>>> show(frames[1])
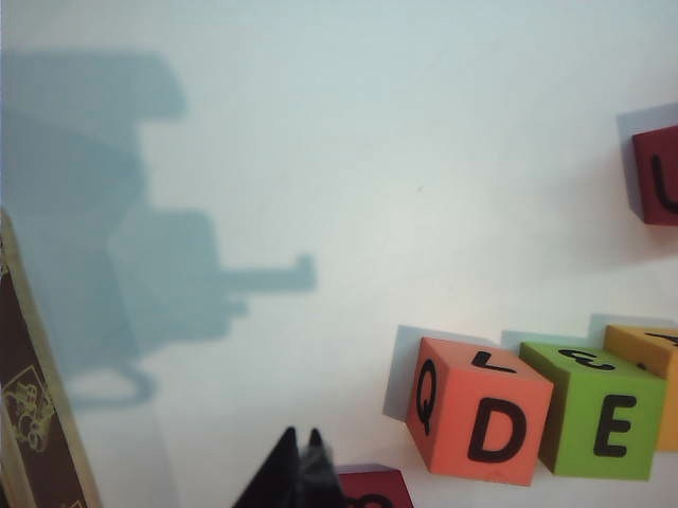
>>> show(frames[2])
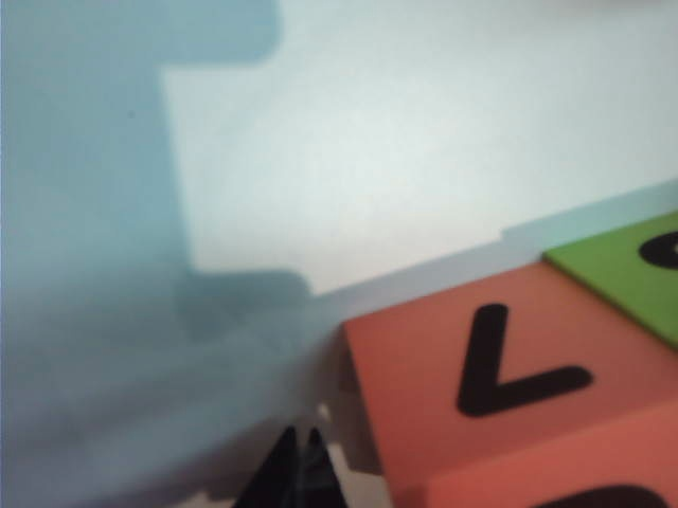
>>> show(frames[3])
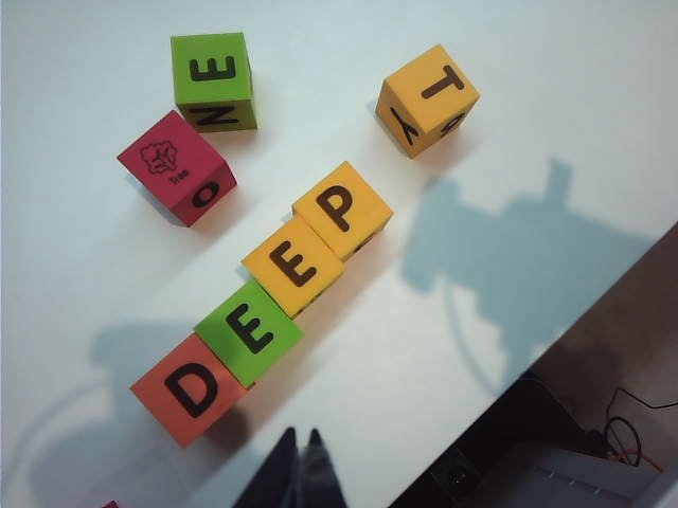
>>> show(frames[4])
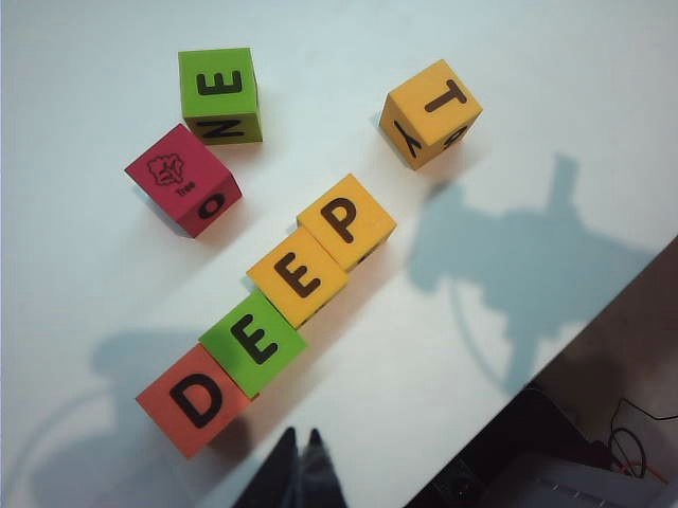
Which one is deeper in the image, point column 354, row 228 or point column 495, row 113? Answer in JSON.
{"answer": "point column 495, row 113"}
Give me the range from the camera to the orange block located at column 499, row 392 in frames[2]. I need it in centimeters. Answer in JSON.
{"answer_cm": 7.7}
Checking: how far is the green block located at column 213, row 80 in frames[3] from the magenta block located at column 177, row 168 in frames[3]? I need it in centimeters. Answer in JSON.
{"answer_cm": 6.8}
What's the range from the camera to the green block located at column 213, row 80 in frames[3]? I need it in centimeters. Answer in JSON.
{"answer_cm": 33.5}
